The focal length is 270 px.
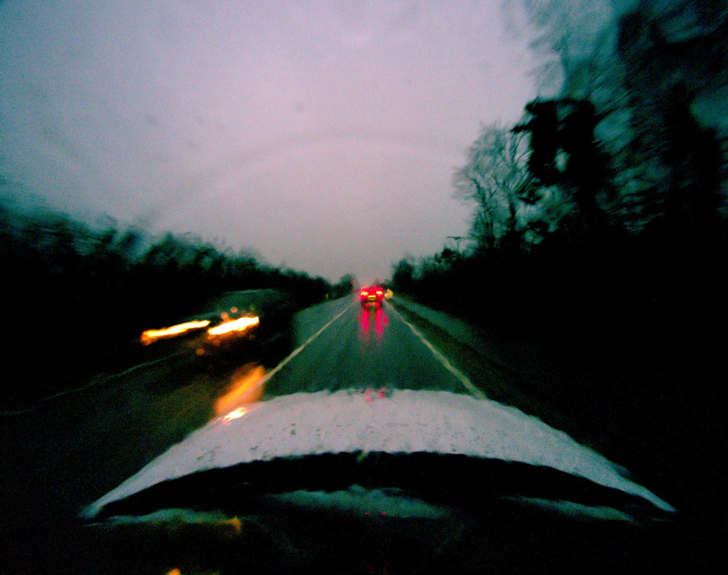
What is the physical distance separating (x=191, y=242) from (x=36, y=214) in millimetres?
11747

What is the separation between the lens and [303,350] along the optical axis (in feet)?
23.6

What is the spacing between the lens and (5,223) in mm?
14228

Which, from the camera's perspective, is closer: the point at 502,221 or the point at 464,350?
the point at 464,350

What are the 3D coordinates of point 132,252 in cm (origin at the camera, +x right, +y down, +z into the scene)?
(-1939, -266, 2231)

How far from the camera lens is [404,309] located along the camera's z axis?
20.1 metres

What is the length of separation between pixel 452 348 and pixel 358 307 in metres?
14.6

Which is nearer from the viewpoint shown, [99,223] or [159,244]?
[99,223]

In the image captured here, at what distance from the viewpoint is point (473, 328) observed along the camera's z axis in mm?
10870

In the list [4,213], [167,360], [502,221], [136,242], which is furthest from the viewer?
[502,221]

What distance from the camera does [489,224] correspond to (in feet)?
130

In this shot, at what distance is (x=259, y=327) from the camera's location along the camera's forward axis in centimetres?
739

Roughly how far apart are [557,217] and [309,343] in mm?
15841

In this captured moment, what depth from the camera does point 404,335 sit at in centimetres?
856

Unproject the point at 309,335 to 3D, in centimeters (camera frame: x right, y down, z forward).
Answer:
(-188, 155, 863)

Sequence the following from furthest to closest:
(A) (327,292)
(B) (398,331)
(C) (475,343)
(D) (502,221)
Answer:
(A) (327,292), (D) (502,221), (B) (398,331), (C) (475,343)

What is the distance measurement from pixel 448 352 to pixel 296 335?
4.93 meters

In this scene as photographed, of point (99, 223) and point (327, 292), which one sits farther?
point (327, 292)

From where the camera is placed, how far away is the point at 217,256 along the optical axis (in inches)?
1222

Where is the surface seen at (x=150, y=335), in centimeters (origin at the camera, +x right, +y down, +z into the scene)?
(-952, 211, 1183)

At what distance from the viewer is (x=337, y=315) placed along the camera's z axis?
47.6ft

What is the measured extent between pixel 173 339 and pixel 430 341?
41.4 feet

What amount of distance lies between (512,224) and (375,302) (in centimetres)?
2216
